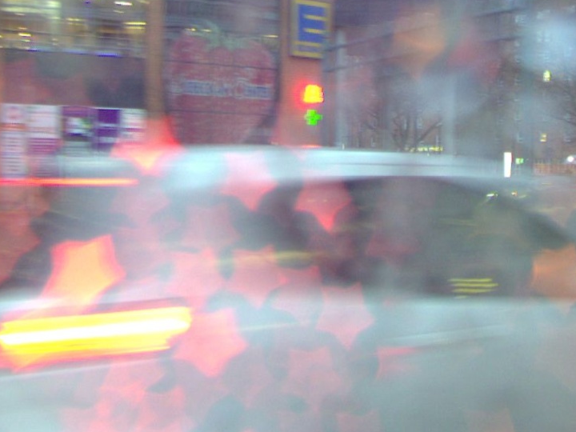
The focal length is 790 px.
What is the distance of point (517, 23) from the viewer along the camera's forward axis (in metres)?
26.3

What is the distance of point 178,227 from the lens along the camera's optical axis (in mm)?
2352

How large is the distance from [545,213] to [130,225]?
1381mm

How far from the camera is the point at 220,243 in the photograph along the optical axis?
238cm

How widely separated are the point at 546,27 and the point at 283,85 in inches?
1047

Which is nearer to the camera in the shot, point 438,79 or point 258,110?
point 258,110

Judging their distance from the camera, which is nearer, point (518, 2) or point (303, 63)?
point (518, 2)

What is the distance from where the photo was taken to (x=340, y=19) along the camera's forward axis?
47.3m

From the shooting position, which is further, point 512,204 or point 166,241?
point 512,204

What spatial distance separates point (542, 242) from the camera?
2.44m

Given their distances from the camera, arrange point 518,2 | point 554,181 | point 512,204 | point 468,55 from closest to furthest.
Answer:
point 512,204 → point 554,181 → point 518,2 → point 468,55

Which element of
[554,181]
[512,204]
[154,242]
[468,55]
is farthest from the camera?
[468,55]

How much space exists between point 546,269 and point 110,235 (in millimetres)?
1511

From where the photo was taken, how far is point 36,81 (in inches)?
1415

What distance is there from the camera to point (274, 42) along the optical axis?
4203 cm

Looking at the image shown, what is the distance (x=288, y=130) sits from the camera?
1674 inches

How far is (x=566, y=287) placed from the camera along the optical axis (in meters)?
3.05

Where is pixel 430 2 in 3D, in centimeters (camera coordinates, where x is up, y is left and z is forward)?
(1280, -891, 4863)

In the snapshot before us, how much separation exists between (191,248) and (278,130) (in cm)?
4012

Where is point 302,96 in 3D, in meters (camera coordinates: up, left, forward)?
(6.34, -0.80, 42.83)

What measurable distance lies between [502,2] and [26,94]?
21.5 metres

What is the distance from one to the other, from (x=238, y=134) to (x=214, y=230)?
39070 millimetres

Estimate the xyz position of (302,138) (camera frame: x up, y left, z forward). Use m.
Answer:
(4.08, -0.75, 43.01)
